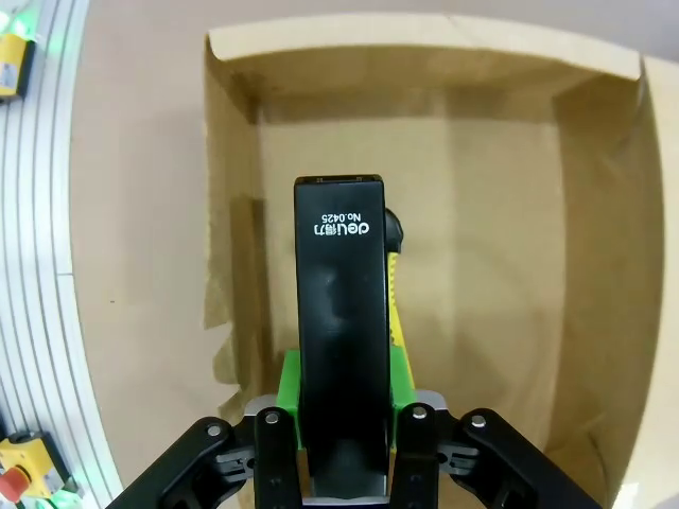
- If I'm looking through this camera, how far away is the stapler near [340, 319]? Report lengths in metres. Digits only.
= 0.111
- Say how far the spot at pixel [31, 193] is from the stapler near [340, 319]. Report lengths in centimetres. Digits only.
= 42.1
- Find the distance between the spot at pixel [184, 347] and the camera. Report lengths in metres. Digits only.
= 0.211
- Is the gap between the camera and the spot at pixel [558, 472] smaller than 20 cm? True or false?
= True
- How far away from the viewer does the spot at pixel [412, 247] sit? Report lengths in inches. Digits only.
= 8.1
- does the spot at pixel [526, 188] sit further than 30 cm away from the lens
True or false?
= False
